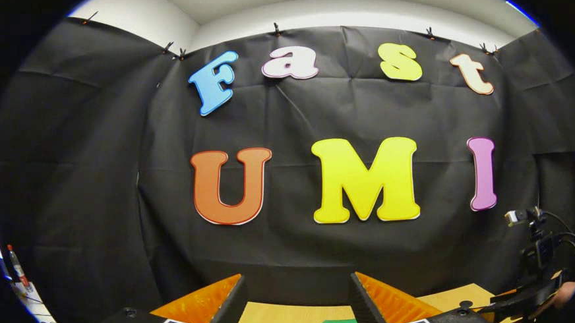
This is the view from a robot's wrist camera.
<question>From this vantage point, how far off is the surface at (259, 116)?</question>
<answer>The camera is 77.3 centimeters from the surface at (259, 116).</answer>
<question>For this image, determine the depth of the surface at (179, 293).</question>
<answer>About 62.9 centimeters.</answer>
<question>Given 50 centimeters, is the surface at (341, 56) nearer the camera than that? Yes or no?</question>
<answer>No.</answer>
